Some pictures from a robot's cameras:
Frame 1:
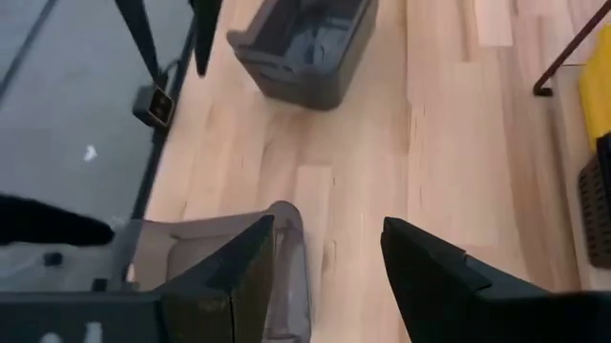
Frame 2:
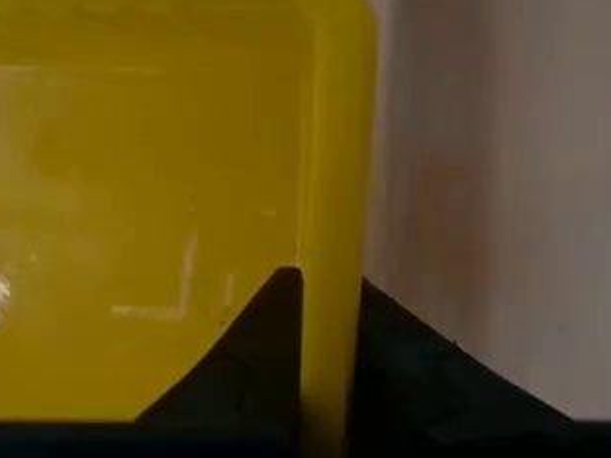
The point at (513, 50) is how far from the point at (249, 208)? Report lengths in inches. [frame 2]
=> 4.3 inches.
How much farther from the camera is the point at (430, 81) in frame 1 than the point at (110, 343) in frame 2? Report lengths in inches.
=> 8.6 inches.
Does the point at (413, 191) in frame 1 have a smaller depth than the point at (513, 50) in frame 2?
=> No.
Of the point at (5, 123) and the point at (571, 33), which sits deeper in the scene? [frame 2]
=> The point at (571, 33).
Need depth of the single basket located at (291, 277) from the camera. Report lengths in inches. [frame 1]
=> 13.8 inches.
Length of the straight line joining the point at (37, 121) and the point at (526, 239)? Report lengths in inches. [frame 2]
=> 6.4 inches.
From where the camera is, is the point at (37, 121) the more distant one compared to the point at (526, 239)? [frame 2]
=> No.
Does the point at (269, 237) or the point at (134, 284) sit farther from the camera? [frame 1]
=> The point at (134, 284).
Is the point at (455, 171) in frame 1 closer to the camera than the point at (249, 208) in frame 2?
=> No.
